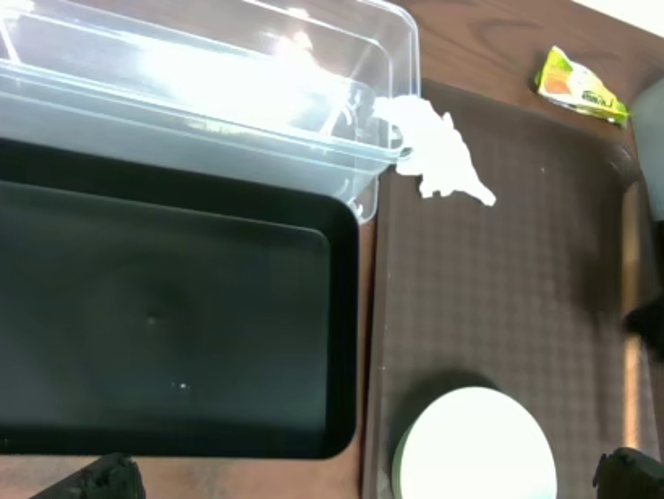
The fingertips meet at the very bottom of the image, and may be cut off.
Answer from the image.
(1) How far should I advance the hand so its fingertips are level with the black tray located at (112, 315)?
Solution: 24 cm
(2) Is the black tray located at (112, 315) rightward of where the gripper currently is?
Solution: No
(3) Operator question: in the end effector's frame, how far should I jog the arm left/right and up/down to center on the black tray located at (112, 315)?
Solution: 17 cm left, then 9 cm down
